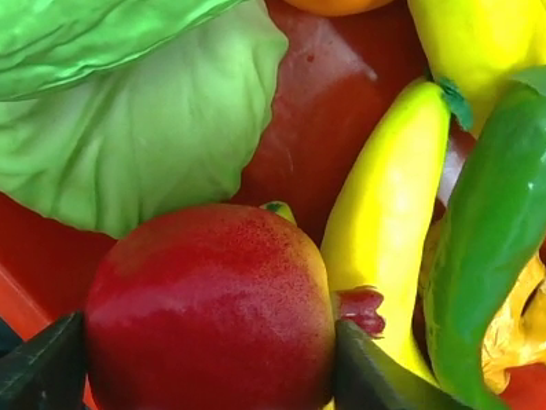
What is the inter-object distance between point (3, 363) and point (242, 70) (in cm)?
9.1

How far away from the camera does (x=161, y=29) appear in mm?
104

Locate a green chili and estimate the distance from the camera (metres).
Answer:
(506, 226), 0.159 metres

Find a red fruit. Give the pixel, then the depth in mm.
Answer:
[204, 329], 116 mm

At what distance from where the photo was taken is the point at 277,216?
14.1cm

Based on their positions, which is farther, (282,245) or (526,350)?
(526,350)

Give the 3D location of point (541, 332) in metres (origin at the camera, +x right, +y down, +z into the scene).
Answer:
(0.111, 0.053, 0.224)

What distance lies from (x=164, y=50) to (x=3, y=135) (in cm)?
4.8

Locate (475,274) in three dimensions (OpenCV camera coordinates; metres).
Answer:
(0.062, 0.022, 0.168)

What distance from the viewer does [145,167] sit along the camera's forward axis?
14.4cm

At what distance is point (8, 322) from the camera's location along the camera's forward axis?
0.532 feet

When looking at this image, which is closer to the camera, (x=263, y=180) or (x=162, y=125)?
(x=162, y=125)

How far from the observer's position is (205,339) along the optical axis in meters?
0.116

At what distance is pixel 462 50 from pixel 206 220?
82 millimetres

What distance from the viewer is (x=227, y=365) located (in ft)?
0.380

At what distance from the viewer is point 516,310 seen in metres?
0.222

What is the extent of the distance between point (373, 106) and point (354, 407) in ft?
0.429

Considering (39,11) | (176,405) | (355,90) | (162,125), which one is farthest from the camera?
(355,90)

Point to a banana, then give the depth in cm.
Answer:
[383, 212], 16.3 cm

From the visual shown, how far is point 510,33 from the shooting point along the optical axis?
143 mm
